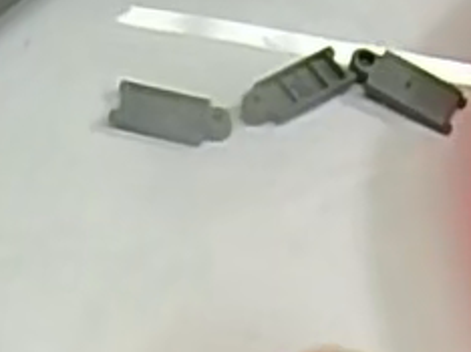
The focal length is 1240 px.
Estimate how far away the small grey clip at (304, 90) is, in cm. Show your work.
Edge pixels: (239, 117), (342, 66)
Actual size: about 3.5 cm
Size in pixels = sqrt((342 - 239)^2 + (117 - 66)^2) = 115 px
Depth = focal length * actual size / size in pixels = 1240 * 3.5 / 115 = 37.7 cm
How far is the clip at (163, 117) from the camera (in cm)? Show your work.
Edge pixels: (116, 102), (231, 129)
Actual size: about 3.6 cm
Size in pixels = sqrt((231 - 116)^2 + (129 - 102)^2) = 118 px
Depth = focal length * actual size / size in pixels = 1240 * 3.6 / 118 = 37.8 cm
